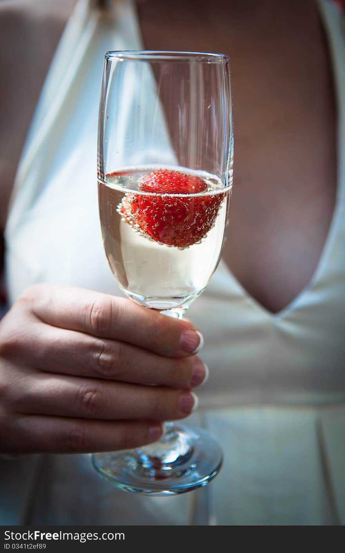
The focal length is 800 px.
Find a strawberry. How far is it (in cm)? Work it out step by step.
Position in the image: (171, 210)
Edges: (120, 203), (216, 213)
Size in pixels = √((216 − 120)² + (213 − 203)²) = 97 px
Actual size ≈ 3.8 cm
Depth = focal length × actual size ÷ size in pixels = 800 × 3.8 ÷ 97 = 31.3 cm
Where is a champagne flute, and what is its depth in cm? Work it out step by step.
Position in the image: (165, 220)
Edges: (162, 492), (165, 54)
Size in pixels = √((165 − 162)² + (492 − 54)²) = 438 px
Actual size ≈ 17.7 cm
Depth = focal length × actual size ÷ size in pixels = 800 × 17.7 ÷ 438 = 32.3 cm
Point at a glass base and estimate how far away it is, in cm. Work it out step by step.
Position in the image: (162, 466)
Edges: (98, 474), (221, 454)
Size in pixels = √((221 − 98)² + (474 − 454)²) = 125 px
Actual size ≈ 5.8 cm
Depth = focal length × actual size ÷ size in pixels = 800 × 5.8 ÷ 125 = 37.1 cm
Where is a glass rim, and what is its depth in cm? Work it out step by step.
Position in the image: (165, 56)
Edges: (104, 54), (228, 57)
Size in pixels = √((228 − 104)² + (57 − 54)²) = 124 px
Actual size ≈ 4.8 cm
Depth = focal length × actual size ÷ size in pixels = 800 × 4.8 ÷ 124 = 31.0 cm
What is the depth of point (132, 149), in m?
0.33
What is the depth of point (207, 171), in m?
0.33
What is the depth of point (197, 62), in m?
0.31
